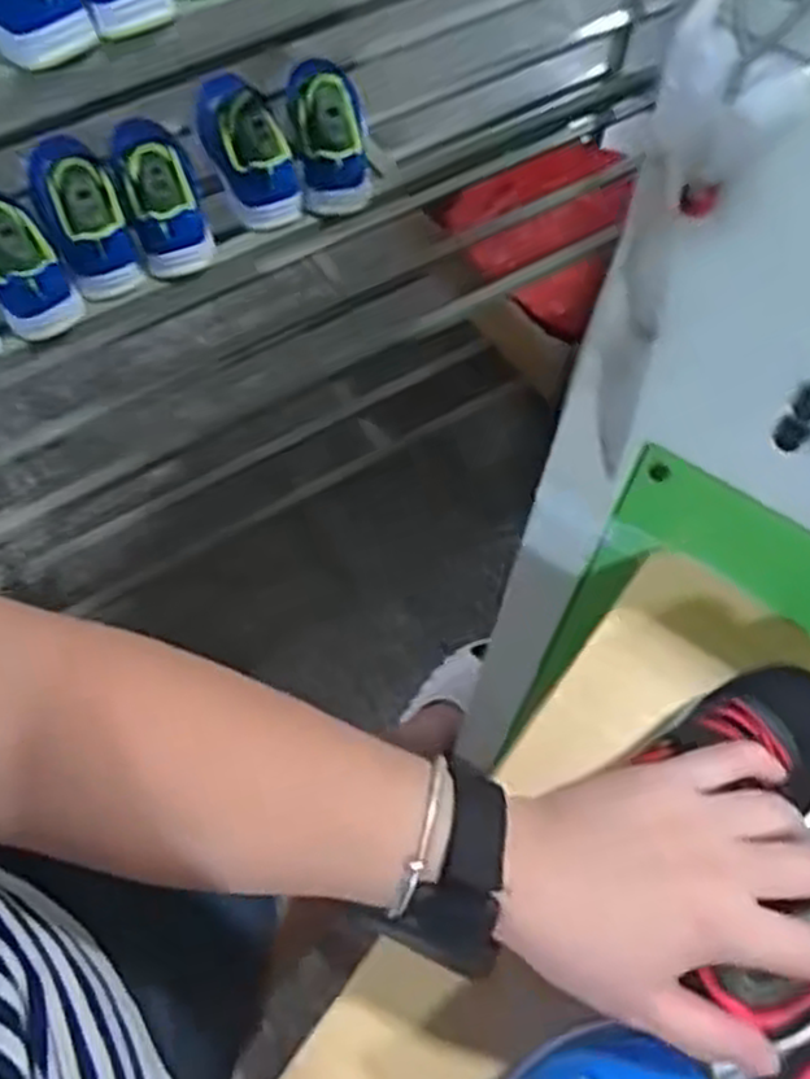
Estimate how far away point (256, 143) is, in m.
0.879
